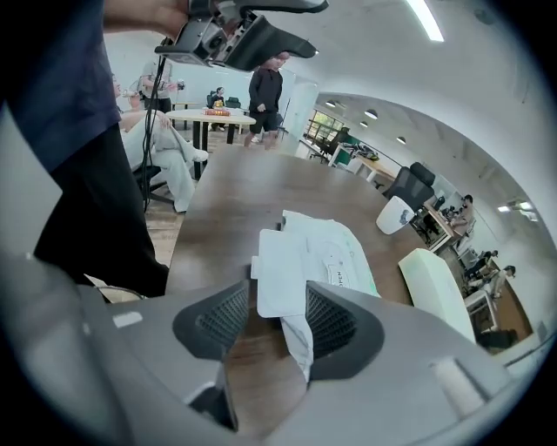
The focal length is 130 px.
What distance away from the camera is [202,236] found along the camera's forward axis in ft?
0.548

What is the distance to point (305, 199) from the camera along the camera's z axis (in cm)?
31.0

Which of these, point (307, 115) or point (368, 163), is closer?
point (368, 163)

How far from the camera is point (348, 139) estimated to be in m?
2.912

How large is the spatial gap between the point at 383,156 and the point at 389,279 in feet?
10.372

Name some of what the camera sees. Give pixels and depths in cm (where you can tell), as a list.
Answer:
- wet wipes pack [339, 252]: 16.5 cm
- white box [436, 283]

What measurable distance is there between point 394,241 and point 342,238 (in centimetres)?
27.4

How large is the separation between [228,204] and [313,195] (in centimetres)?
21.6

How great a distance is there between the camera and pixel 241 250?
0.172 m

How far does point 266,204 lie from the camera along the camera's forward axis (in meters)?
0.256

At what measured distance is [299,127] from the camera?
484.6 centimetres

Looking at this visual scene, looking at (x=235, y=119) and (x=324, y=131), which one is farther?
(x=324, y=131)

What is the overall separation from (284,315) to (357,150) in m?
2.485

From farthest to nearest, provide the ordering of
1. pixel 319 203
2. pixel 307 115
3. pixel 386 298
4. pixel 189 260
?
pixel 307 115 → pixel 319 203 → pixel 386 298 → pixel 189 260

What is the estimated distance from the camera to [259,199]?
259 millimetres

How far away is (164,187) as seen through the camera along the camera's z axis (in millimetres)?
1163

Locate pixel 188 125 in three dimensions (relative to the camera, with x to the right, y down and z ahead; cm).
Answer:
(-282.7, -289.2, 309.1)

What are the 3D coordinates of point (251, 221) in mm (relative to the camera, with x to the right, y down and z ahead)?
(-46, 5, 212)
